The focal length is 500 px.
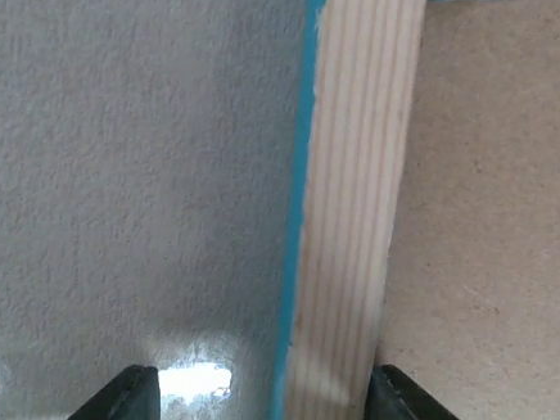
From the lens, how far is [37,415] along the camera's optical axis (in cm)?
9.3

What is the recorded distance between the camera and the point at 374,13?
0.075 metres

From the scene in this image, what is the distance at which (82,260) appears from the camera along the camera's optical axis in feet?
0.290

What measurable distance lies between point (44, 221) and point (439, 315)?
0.078m

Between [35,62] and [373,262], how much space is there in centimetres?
6.3

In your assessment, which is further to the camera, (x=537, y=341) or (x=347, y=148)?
(x=537, y=341)

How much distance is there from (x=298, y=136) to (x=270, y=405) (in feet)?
0.199

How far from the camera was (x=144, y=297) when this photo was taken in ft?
0.306

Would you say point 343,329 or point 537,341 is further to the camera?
point 537,341

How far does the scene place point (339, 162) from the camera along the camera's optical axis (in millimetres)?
79

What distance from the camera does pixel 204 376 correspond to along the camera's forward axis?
0.101 meters

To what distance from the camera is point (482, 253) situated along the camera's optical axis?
0.103 meters

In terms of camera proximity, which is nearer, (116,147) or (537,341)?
(116,147)

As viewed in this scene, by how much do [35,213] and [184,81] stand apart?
3.4 centimetres

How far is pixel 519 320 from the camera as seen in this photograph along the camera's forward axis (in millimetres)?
109

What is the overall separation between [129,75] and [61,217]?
0.027 m

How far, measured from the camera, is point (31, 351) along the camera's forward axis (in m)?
0.090

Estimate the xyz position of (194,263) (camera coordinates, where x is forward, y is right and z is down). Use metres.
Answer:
(0.095, -0.016, 0.010)

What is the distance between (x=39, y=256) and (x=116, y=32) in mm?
41

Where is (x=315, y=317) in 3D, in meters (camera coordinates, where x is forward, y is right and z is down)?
(0.083, 0.006, 0.018)

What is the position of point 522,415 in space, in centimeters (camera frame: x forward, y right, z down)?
(11.9, 5.7, 4.8)
